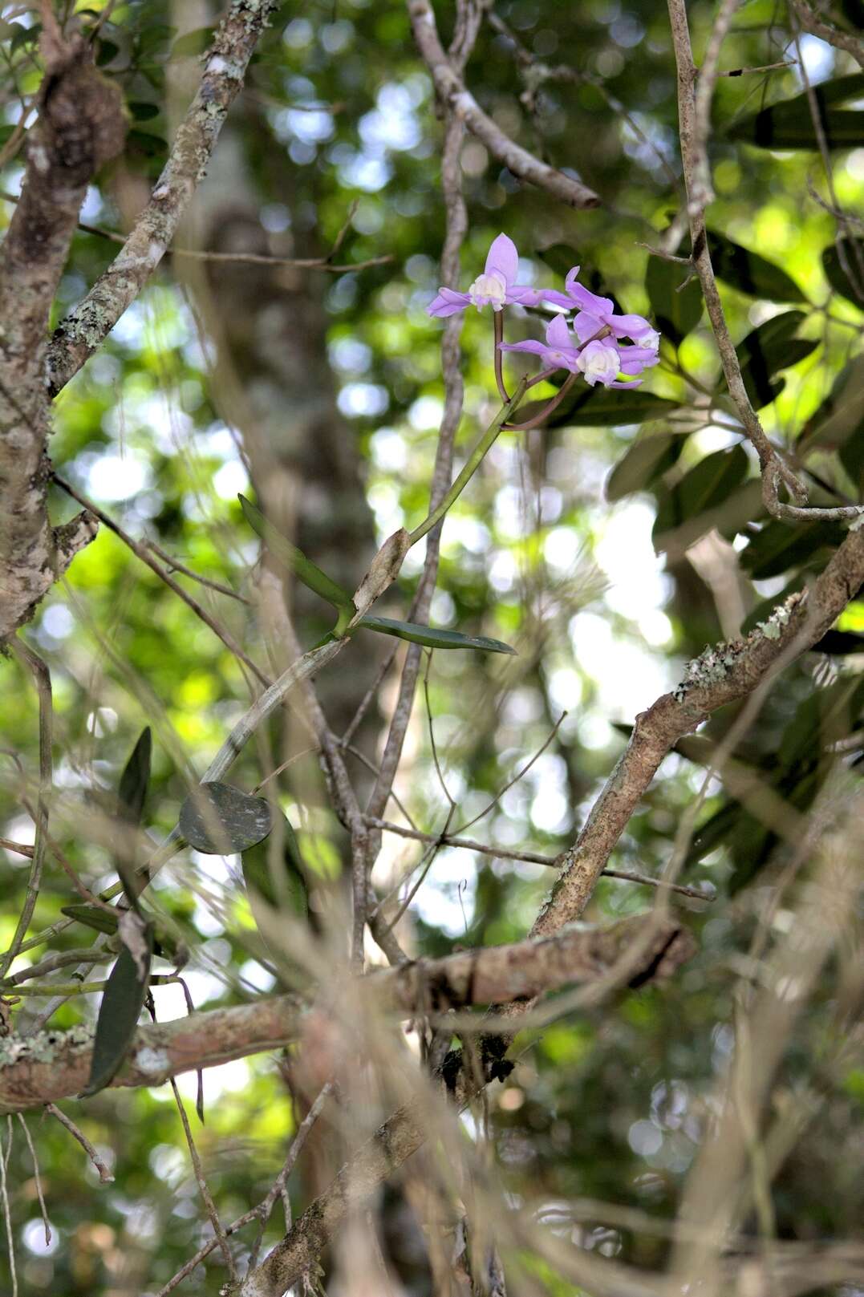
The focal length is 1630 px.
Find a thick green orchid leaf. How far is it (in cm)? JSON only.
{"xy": [432, 636], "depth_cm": 69.5}
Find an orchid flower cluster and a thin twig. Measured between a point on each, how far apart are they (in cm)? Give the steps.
Orchid flower cluster: pixel (562, 338), depth ≈ 73.6 cm
Thin twig: pixel (168, 580), depth ≈ 74.4 cm
Offset in the image plane ≈ 20.9 cm
Depth offset = 74.4 - 73.6 = 0.8 cm
Straight-line distance = √(offset in the image plane² + depth offset²) = √(20.9² + 0.8²) = 20.9 cm
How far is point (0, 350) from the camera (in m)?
0.60
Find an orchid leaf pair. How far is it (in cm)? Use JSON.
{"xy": [346, 599], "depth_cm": 68.5}
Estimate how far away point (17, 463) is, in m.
0.62
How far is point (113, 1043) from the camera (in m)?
0.59
